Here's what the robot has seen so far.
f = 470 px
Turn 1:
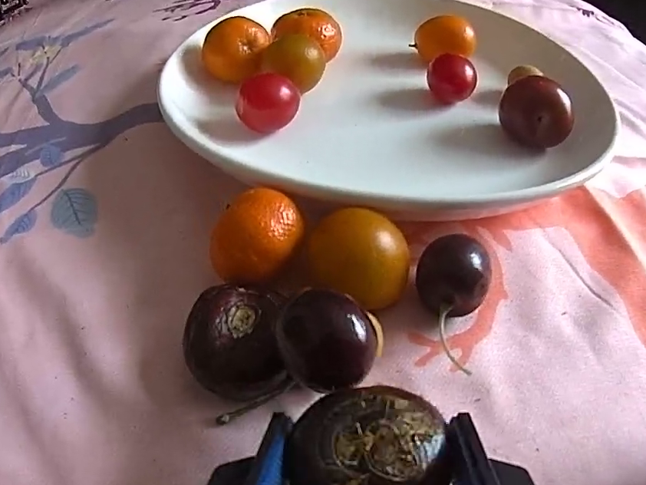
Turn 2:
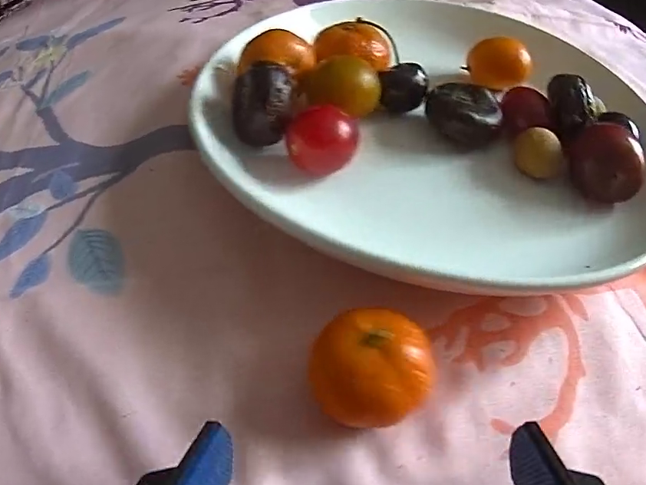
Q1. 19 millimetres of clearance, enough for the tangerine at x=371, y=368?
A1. no

